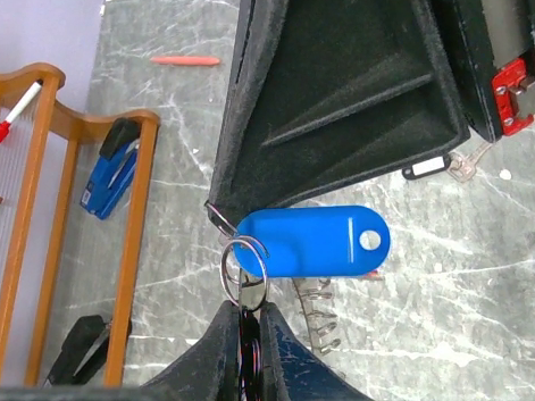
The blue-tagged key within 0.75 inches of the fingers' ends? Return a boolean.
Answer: false
